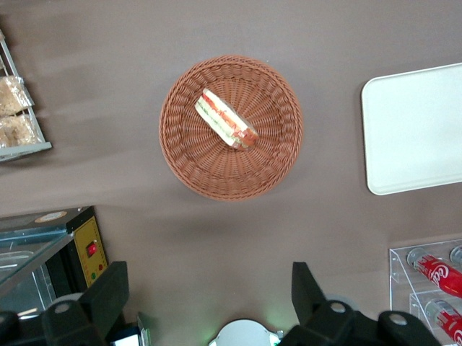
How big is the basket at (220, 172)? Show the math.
Actual size: about 28.9 cm
Edge pixels: (231, 55), (231, 200)
Size in the image = 200 - 55 = 145 px
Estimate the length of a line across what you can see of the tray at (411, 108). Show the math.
Actual size: about 26.2 cm
Edge pixels: (411, 72), (418, 188)
Size in the image = sqrt((418 - 411)^2 + (188 - 72)^2) = 116 px
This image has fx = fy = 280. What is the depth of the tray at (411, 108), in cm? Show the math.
Depth = focal length * actual size / size in the image = 280 * 26.2 / 116 = 63.2 cm
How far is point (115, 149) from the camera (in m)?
0.63
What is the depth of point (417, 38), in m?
0.58
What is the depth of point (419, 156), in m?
0.64
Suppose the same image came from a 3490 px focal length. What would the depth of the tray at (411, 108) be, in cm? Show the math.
Depth = focal length * actual size / size in the image = 3490 * 26.2 / 116 = 788.3 cm
